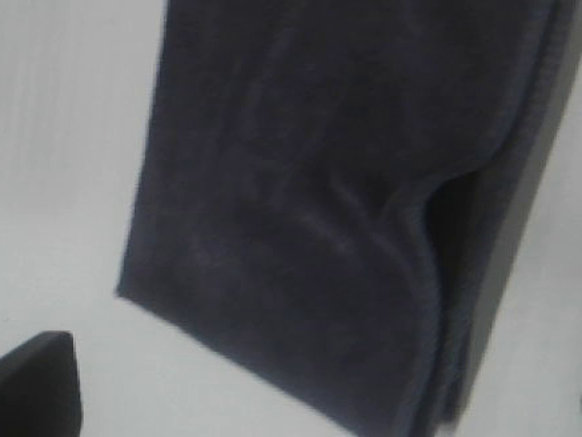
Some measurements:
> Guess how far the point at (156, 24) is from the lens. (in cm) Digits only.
29.0
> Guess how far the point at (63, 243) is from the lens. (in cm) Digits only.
33.3
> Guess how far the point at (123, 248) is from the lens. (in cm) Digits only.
30.8
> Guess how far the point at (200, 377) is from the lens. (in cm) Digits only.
28.3
